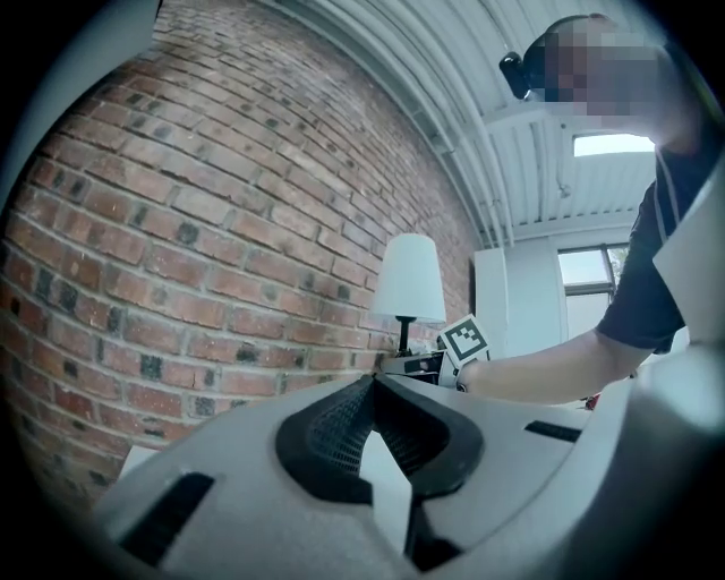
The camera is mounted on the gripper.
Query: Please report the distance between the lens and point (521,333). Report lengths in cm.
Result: Around 166.4 centimeters
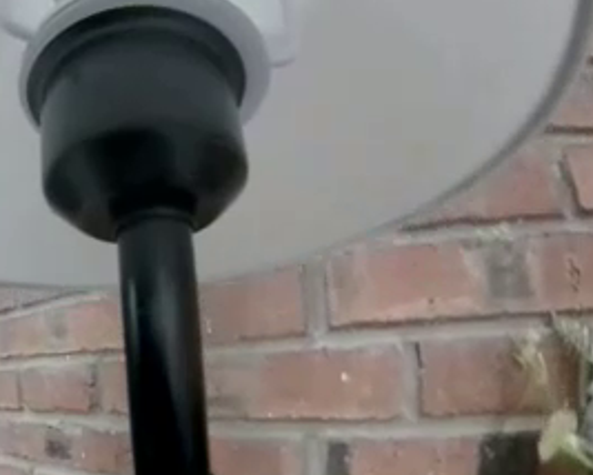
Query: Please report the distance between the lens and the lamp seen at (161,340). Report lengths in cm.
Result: Around 6.9 centimeters
